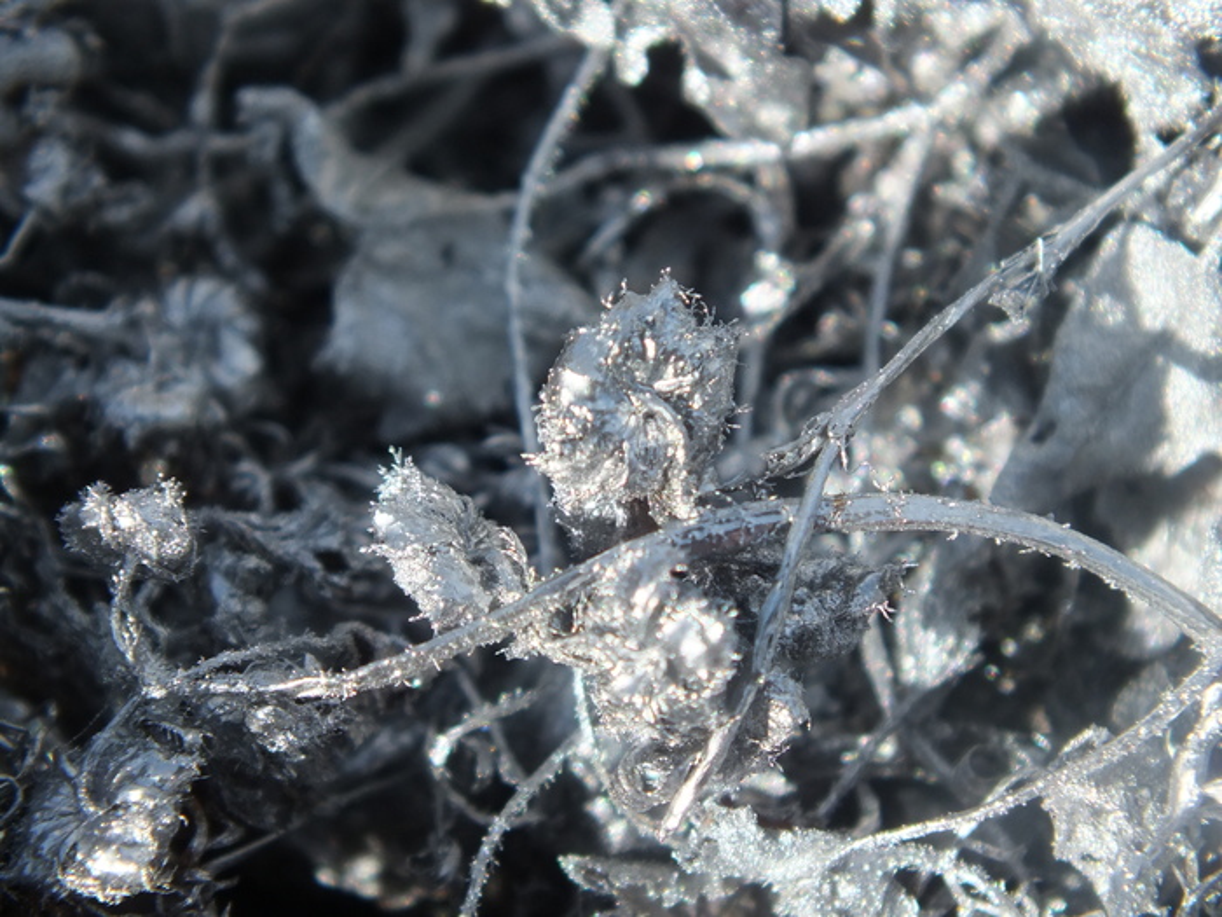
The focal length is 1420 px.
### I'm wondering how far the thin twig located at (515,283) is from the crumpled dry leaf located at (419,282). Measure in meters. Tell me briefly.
Approximately 0.007 m.

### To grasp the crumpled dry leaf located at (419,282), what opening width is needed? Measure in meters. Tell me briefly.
0.012 m, roughly.

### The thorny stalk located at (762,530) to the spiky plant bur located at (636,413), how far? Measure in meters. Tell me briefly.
Roughly 0.007 m.

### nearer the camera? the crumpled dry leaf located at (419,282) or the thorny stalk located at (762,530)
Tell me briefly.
Going with the thorny stalk.

